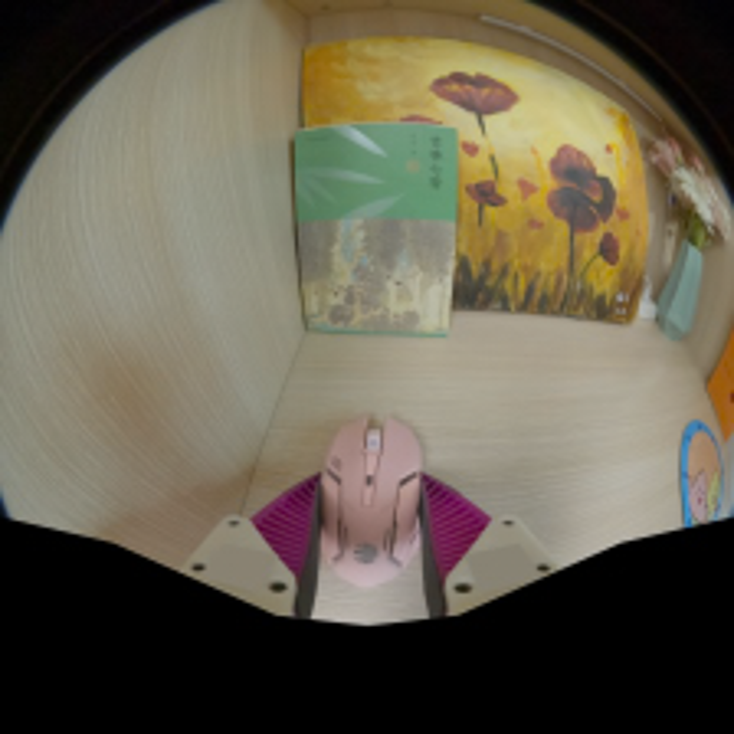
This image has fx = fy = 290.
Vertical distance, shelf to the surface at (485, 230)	11 centimetres
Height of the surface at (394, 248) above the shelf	10 centimetres
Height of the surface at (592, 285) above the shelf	6 centimetres
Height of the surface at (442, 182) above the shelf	17 centimetres
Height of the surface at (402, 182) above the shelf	16 centimetres
